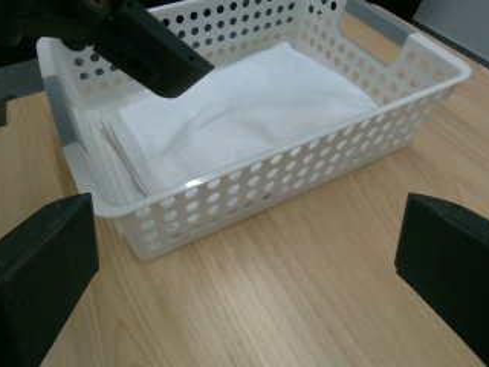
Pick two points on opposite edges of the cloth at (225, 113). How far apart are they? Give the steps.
Physical size ≈ 22.1 cm
Edge pixels: (123, 154), (332, 72)
Size in the image = √((332 - 123)² + (154 - 72)²) = 225 px
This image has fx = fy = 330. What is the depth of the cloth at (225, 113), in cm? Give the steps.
Distance from the camera = focal length · physical size / size in the image = 330 · 22.1 / 225 = 32.4 cm
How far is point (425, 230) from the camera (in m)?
0.08
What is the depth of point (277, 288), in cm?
23.3
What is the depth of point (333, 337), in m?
0.21
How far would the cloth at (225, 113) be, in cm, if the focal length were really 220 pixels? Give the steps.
Distance from the camera = focal length · physical size / size in the image = 220 · 22.1 / 225 = 21.6 cm
